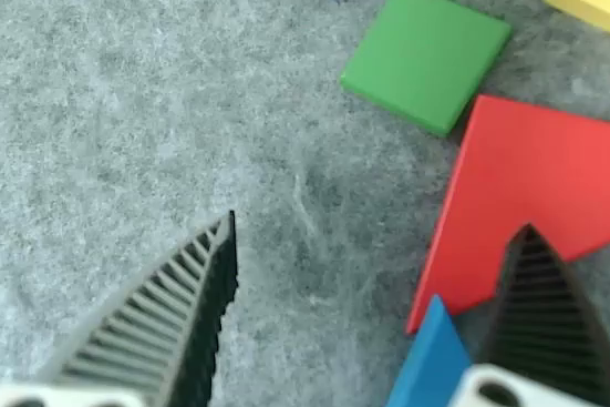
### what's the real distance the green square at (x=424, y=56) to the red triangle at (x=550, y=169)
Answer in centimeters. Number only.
4.5

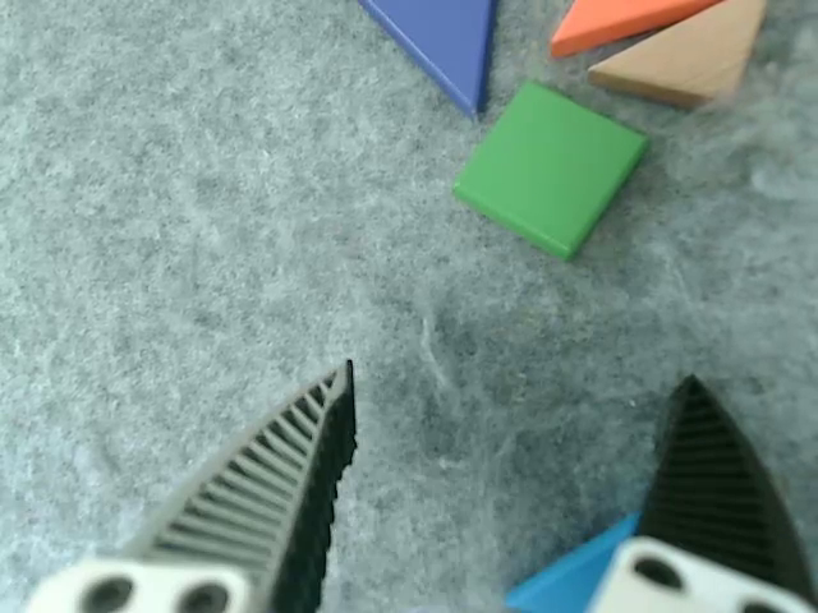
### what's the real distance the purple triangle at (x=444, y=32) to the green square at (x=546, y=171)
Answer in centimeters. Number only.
5.0

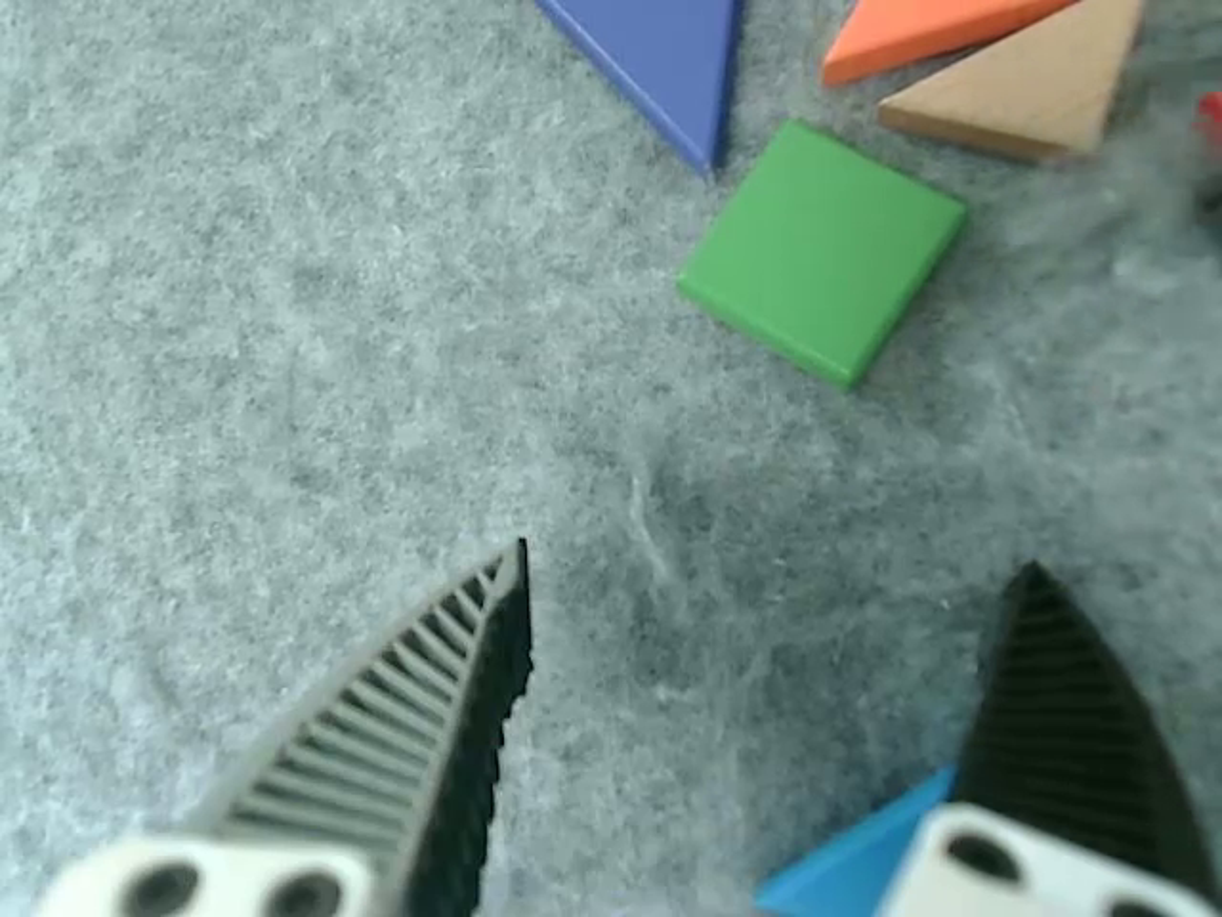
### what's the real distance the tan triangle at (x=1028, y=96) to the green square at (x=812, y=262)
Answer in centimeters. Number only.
4.3

